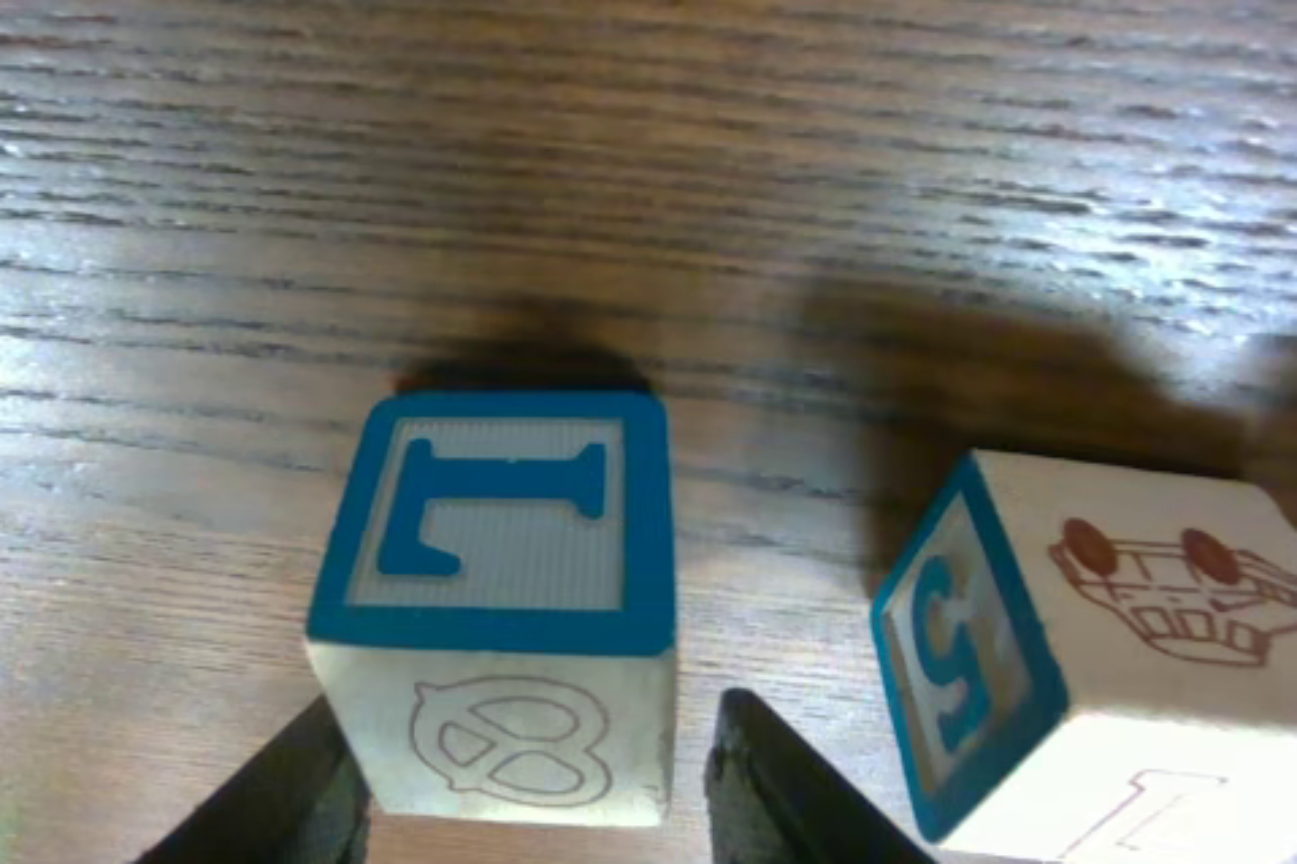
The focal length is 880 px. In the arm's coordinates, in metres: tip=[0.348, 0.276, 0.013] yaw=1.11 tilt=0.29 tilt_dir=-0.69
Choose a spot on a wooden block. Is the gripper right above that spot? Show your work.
Wooden block: pixel (494, 613)
Spot straight below the gripper: (534, 731)
Error right in the picture ≈ -0.003 m
Error up in the picture ≈ 0.029 m
Picture right, in the arm's axes = (cos(yaw), sin(yaw)) = (cos(1.11), sin(1.11)) = (0.445, 0.896)
Picture up, in the arm's axes = (-sin(yaw), cos(yaw)) = (-0.896, 0.445)
Move = error right × picture right + error up × picture up = -0.003 × (0.445, 0.896) + 0.029 × (-0.896, 0.445) = (-0.027, 0.010) m
Goal = tip + move = (0.348, 0.276) + (-0.027, 0.010) = (0.321, 0.286) m
Length of the move = √((-0.027)² + 0.010²) = 0.029 m
Lined up (within 0.02 m)? 0.029 ≥ 0.02, so no
